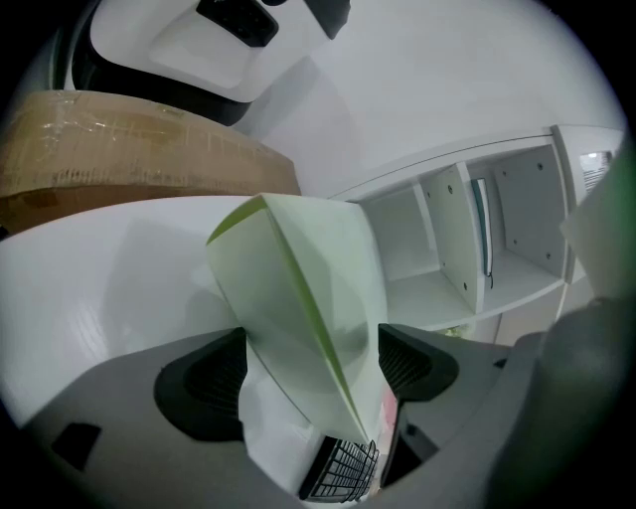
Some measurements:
Prompt: In terms of distance from the camera, by what margin does the point at 270,117 exceed the point at 431,277, in centimetres? No need to be exact. Number only.
Response: 11

Prompt: In terms of distance from the camera, by what margin does the point at 373,143 exceed the point at 445,319, in centimetres? No need to be exact. Number only.
Response: 16

Prompt: Need depth of the point at 402,328 from the camera. [centimetres] No need to be exact. Number only.
Response: 6

